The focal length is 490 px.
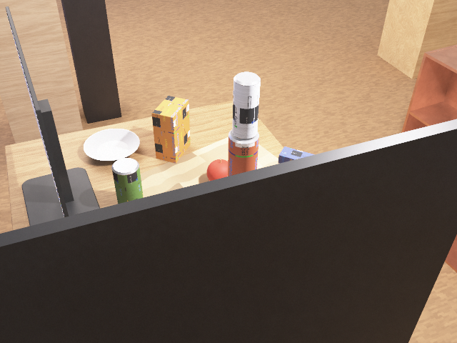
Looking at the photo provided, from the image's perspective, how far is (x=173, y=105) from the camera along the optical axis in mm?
1338

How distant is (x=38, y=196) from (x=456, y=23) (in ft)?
9.552

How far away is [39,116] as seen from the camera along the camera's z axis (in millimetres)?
824

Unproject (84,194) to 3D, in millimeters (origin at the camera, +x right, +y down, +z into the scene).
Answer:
(-375, 60, 1264)

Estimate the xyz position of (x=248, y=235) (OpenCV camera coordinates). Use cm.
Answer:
(2.7, 8.6, 65.1)

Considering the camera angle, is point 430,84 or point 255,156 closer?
point 255,156

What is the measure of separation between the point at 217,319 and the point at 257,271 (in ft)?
0.350

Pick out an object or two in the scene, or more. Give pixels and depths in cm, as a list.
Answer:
- can [127, 180]: 117.1 cm

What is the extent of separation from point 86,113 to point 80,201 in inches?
64.35

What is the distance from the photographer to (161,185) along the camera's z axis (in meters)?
1.313

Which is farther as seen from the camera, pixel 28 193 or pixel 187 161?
pixel 187 161

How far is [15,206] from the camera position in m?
1.239

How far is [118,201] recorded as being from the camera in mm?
1234

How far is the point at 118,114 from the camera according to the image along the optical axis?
2.852 m

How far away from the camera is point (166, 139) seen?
134.6 centimetres

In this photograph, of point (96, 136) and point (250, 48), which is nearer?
point (96, 136)

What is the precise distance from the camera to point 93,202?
1242mm

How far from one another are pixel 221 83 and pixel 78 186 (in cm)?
204.3
